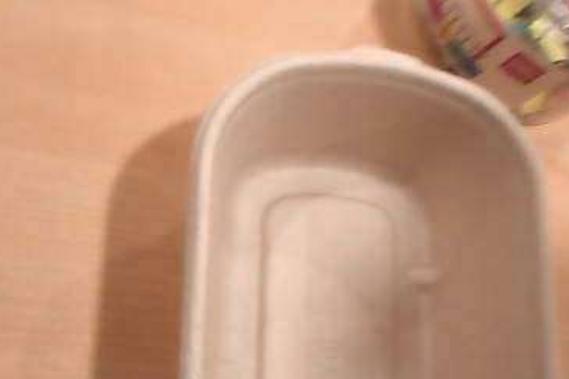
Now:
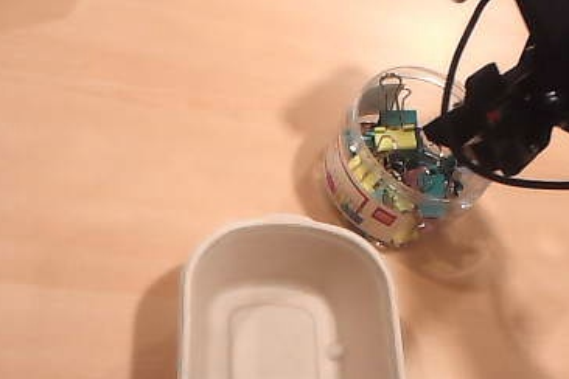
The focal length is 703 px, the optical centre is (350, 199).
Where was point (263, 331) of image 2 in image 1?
[316, 238]
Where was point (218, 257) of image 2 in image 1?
[256, 116]
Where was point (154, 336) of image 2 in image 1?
[141, 234]
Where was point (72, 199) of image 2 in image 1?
out of view
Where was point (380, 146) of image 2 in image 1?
out of view
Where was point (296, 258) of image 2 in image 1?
[380, 128]
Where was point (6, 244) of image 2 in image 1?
out of view
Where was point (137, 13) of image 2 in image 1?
out of view
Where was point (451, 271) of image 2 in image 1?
out of view
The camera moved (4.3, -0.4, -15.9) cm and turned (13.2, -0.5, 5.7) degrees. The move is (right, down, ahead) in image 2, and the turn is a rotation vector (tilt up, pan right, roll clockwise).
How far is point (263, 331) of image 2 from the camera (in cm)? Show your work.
Same point in image 1: (316, 238)
Lens distortion: small
Without the rotation = (316, 238) rotated by (-13.2, 0.5, -5.7) degrees = (333, 408)
Shift in y = 408 − 331 = 77 px
Pixels from centre = 408 − 199 = 209 px
Depth = (focal length × move down − pixels from centre × move ahead) / shift = (703 × (-0.4) − 209 × (-15.9)) / 77 = (-281.2 − (-3323.1)) / 77 = 3041.9 / 77 = 39.5 cm
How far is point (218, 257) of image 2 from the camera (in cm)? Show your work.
Same point in image 1: (256, 116)
Lens distortion: small
Without the rotation = (256, 116) rotated by (-13.2, 0.5, -5.7) degrees = (262, 288)
Shift in x = 262 − 218 = 44 px
Pixels from centre = 262 − 350 = -88 px
Depth = (focal length × move right − pixels from centre × move ahead) / shift = (703 × 4.3 − (-88) × (-15.9)) / 44 = (3022.9 − 1399.2) / 44 = 1623.7 / 44 = 36.9 cm
